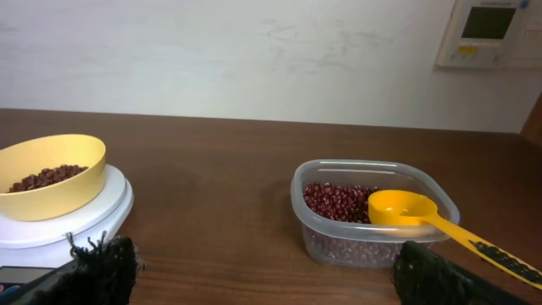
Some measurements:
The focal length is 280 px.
| the yellow scoop near <415, 208> approach depth from the jaw tips (cm) | 16.8 |
| the pale yellow bowl near <42, 203> distance along gripper axis (cm) | 14.3 |
| the pale yellow bowl near <42, 203> sideways distance from gripper (cm) | 21.8 left |
